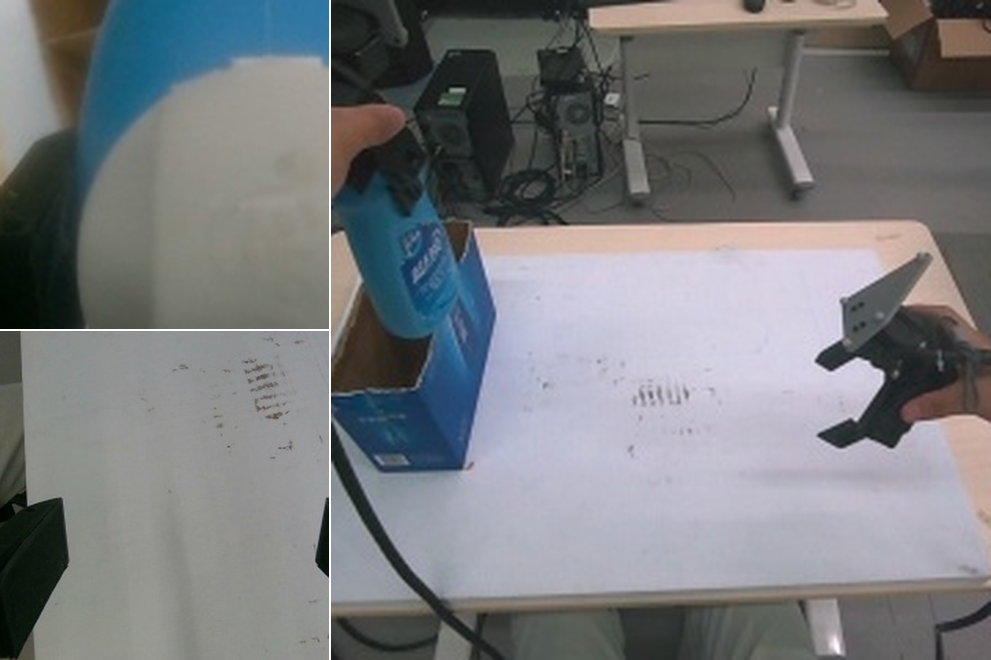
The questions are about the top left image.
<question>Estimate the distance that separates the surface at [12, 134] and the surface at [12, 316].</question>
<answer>roughly 45.2 cm</answer>
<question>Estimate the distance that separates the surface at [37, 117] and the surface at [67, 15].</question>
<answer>roughly 16.6 cm</answer>
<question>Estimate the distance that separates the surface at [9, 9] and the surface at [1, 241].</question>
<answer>roughly 47.2 cm</answer>
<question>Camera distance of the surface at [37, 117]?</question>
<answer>Somewhere near 50.5 cm.</answer>
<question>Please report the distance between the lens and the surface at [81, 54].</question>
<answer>Approximately 33.1 cm.</answer>
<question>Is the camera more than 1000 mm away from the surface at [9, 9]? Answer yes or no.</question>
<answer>No.</answer>
